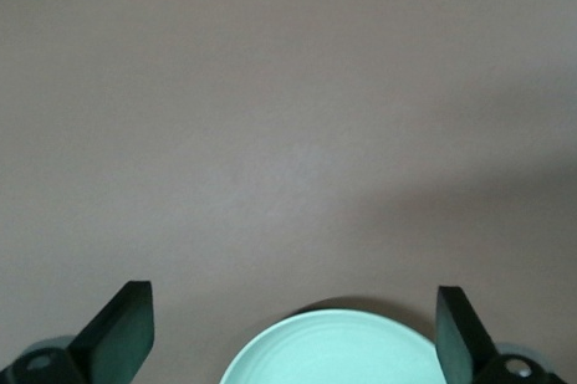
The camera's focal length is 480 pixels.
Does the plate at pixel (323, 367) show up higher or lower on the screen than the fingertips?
The plate at pixel (323, 367) is lower in the image.
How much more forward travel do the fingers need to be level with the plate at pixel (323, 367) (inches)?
Looks like 7 in.
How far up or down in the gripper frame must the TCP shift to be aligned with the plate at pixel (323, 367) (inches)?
Go 5 in down.
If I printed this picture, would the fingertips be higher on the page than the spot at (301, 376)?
Yes.
